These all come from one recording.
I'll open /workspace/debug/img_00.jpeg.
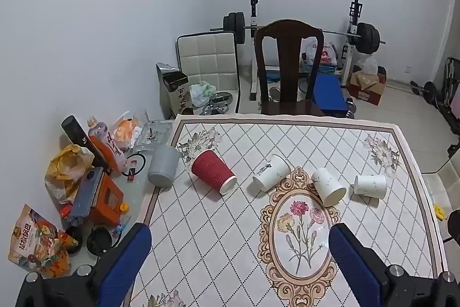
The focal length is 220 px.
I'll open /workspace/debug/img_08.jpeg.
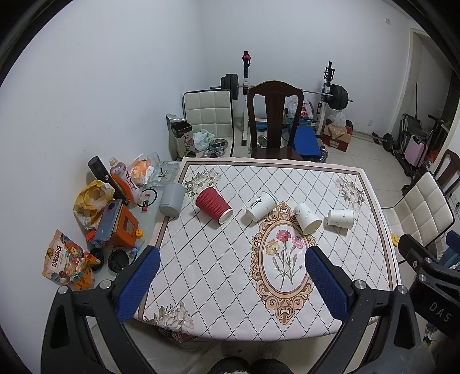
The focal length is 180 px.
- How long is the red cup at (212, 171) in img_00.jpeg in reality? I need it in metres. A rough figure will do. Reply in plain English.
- Measured end to end, the red cup at (212, 171) in img_00.jpeg is approximately 0.12 m.
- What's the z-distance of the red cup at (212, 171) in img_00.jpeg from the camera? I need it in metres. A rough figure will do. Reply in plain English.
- The camera sees the red cup at (212, 171) in img_00.jpeg at a depth of 0.56 m.
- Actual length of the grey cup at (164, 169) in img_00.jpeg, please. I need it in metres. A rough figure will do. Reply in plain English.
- At its longest, the grey cup at (164, 169) in img_00.jpeg measures roughly 0.13 m.
